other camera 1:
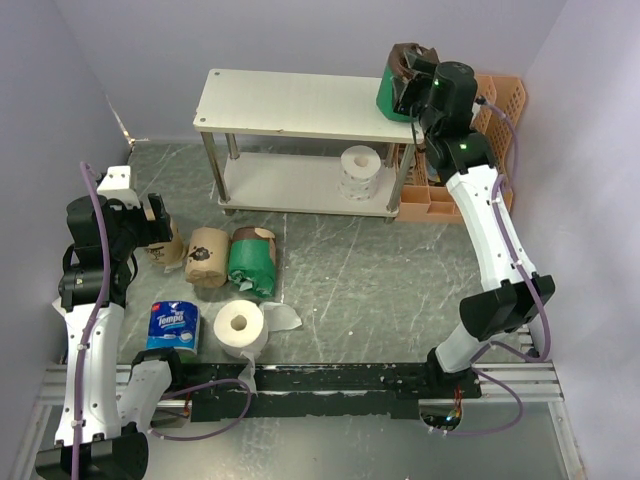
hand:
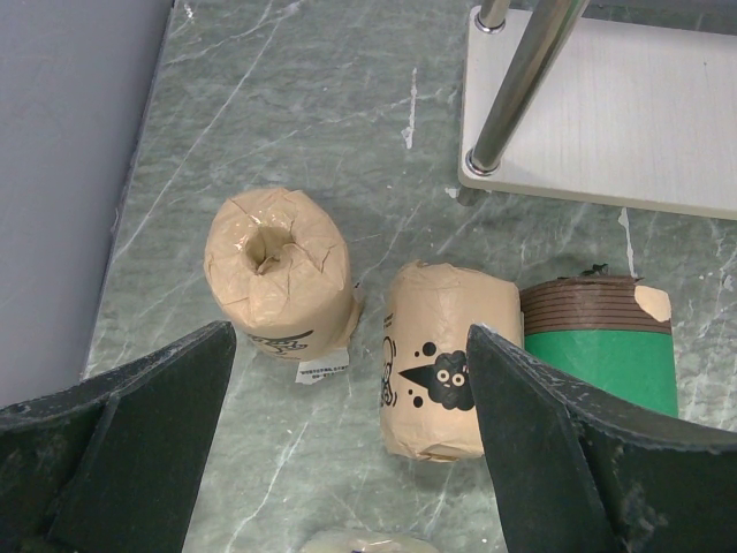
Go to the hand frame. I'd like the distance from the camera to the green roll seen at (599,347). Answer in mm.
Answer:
315 mm.
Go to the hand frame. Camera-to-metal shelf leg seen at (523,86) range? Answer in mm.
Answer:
294 mm.
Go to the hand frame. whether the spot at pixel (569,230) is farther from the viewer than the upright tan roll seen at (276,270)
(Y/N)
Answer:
Y.
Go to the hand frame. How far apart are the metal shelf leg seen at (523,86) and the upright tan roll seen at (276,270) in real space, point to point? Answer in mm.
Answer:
204 mm.
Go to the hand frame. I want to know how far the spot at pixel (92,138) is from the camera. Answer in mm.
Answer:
415 mm.
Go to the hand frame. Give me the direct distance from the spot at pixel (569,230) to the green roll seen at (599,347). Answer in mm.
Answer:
171 mm.
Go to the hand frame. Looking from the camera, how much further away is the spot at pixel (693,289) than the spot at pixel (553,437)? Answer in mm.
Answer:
348 mm.
